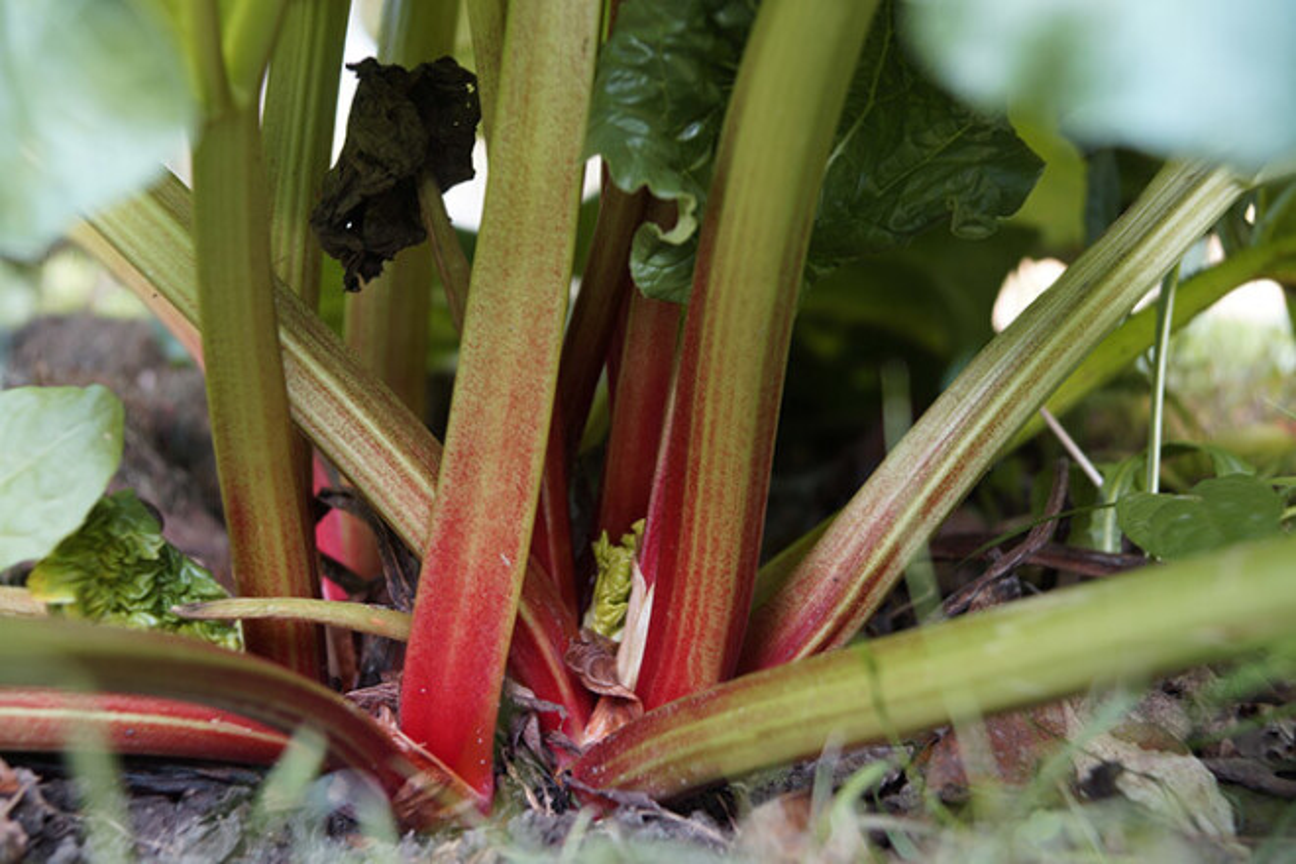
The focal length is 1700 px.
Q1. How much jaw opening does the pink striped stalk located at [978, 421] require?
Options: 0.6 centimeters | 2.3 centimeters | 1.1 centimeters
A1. 2.3 centimeters

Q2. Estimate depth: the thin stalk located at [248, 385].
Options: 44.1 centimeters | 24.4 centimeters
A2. 44.1 centimeters

